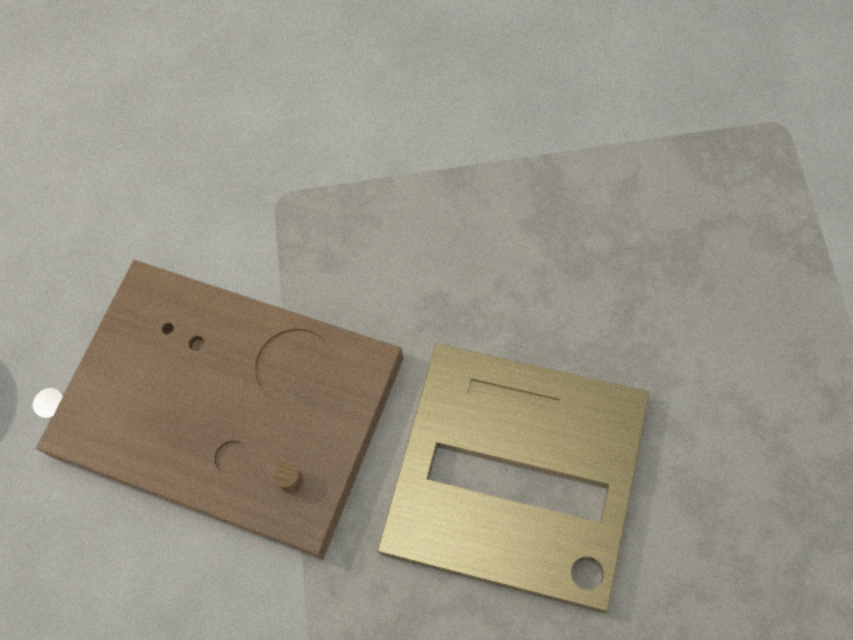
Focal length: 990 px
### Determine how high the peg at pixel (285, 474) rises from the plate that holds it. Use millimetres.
18

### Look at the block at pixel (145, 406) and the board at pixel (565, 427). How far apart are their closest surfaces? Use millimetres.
19

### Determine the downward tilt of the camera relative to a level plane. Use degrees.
68

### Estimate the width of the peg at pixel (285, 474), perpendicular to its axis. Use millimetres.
15

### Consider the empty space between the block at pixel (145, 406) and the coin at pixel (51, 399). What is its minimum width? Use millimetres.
7

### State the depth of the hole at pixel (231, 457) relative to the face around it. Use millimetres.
4

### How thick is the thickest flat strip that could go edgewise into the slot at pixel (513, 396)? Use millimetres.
10

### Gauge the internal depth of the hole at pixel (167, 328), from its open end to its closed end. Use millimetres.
13

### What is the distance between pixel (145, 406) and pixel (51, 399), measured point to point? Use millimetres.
74

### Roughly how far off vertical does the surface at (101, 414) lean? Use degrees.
90

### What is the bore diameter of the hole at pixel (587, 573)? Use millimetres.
19

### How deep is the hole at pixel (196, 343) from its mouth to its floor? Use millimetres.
8

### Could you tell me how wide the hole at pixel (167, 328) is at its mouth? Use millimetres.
8

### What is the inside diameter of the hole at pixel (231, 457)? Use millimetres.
21

